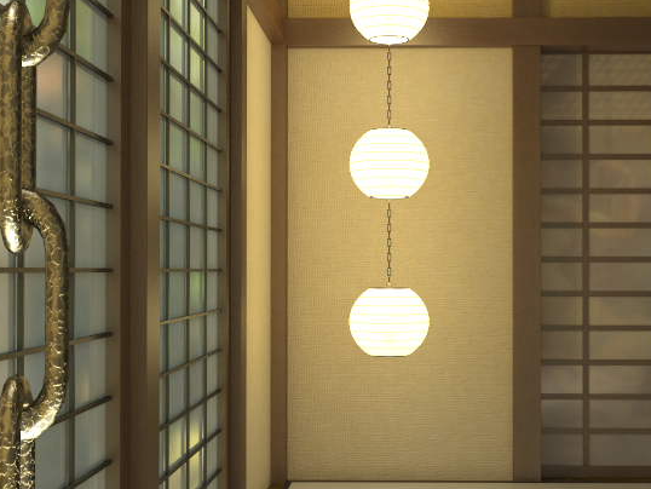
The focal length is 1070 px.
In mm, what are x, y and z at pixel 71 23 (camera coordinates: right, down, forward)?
(-528, -461, 2284)

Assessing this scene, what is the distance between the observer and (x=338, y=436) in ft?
18.1

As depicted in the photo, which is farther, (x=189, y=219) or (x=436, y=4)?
(x=436, y=4)

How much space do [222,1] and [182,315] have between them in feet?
4.36

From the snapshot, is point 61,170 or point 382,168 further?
point 382,168

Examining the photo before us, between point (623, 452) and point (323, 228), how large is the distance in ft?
6.44

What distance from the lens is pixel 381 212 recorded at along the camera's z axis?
18.2 ft

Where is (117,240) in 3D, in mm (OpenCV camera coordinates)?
(-488, -10, 2565)

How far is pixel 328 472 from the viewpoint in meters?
5.52

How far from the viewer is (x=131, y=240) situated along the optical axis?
2.66 meters

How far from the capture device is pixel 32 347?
204 centimetres

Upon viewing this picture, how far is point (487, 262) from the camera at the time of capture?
18.0 ft

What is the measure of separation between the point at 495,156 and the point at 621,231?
785 millimetres

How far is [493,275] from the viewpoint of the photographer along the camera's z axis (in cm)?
549

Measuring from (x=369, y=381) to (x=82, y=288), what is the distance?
330cm

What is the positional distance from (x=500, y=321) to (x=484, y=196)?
0.65 meters

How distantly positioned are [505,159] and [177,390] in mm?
2716

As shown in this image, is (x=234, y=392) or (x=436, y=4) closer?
(x=234, y=392)

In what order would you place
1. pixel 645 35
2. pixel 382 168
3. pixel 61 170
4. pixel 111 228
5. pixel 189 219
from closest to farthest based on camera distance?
pixel 61 170 → pixel 111 228 → pixel 189 219 → pixel 382 168 → pixel 645 35

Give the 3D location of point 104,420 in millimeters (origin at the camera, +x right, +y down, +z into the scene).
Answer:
(-514, 411, 2535)

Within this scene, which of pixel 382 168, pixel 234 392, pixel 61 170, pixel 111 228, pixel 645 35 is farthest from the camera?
pixel 645 35

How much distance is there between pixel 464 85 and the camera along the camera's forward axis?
552cm

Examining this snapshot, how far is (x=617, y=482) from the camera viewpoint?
5.33 metres
